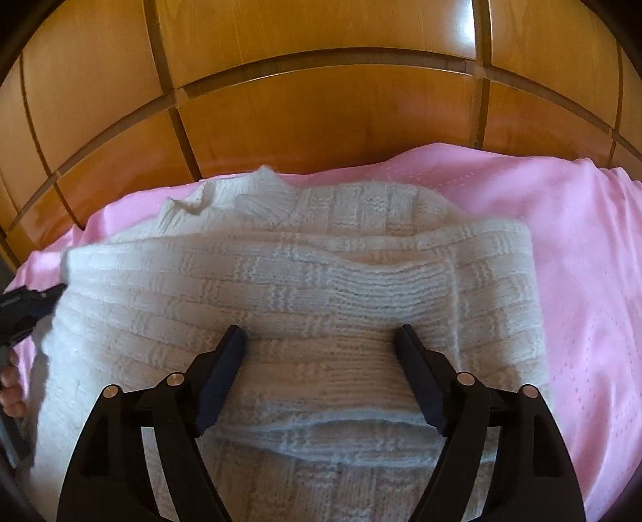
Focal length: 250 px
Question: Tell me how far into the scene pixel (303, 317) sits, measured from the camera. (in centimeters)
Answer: 12.1 centimeters

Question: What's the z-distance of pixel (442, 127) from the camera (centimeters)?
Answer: 24.9 centimeters

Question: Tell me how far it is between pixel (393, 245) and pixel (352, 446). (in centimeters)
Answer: 11.1 centimeters

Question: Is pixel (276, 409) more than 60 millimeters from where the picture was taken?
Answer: Yes

